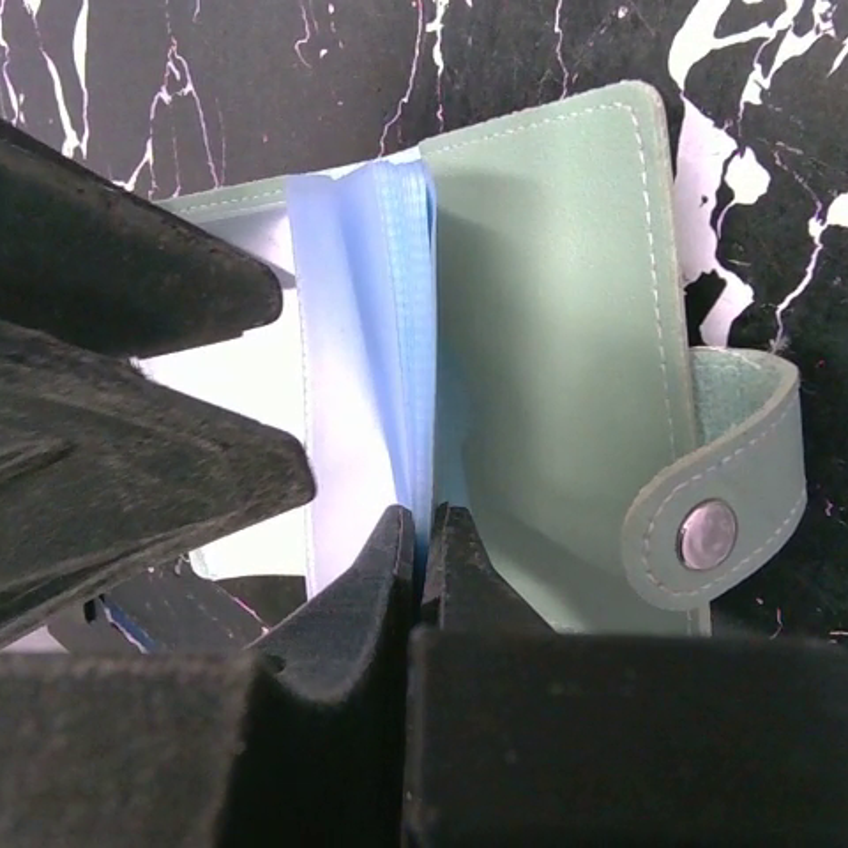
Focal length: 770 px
what is distance of the card holder at column 619, row 458 to the camera
[inches] Roughly is fine. Number only.
5
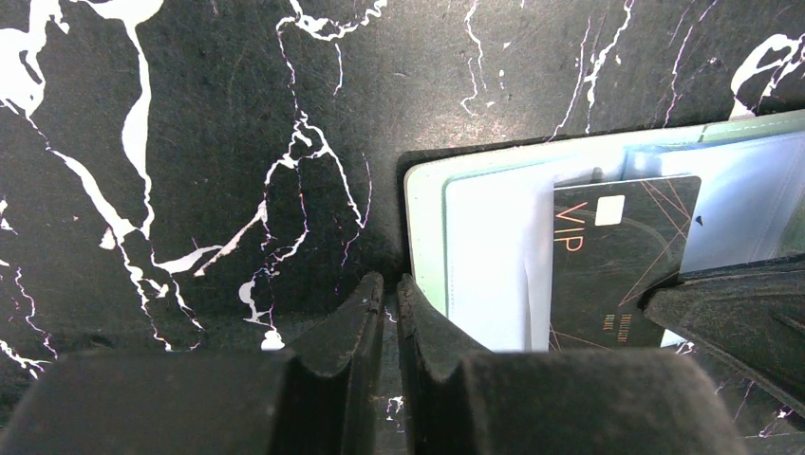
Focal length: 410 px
what is distance of the black credit card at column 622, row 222 to the camera
[inches] Roughly is fine. Number only.
6
